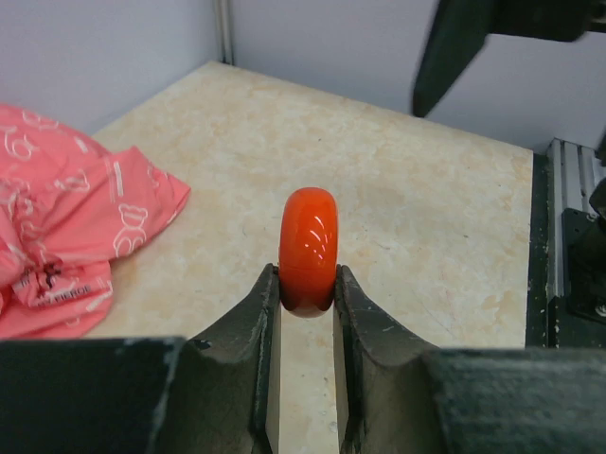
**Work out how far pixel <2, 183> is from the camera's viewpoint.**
38.2cm

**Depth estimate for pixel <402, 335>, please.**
8.1cm

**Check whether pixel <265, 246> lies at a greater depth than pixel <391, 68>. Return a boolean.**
False

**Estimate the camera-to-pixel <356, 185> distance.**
57.4cm

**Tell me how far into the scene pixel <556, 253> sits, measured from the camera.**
50.4cm

